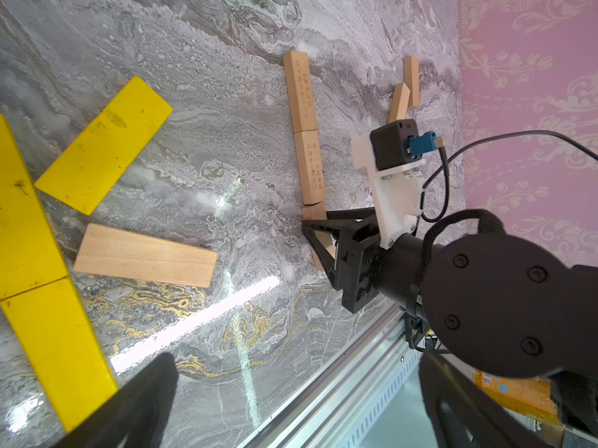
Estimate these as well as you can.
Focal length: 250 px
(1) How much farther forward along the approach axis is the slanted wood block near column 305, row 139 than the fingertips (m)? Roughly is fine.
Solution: I'd say 0.22 m.
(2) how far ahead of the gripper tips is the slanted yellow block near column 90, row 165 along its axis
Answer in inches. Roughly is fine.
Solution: Close to 4 in.
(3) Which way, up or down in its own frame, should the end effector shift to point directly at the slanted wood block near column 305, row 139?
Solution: It's up.
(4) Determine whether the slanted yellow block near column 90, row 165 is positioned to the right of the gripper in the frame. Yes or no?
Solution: no
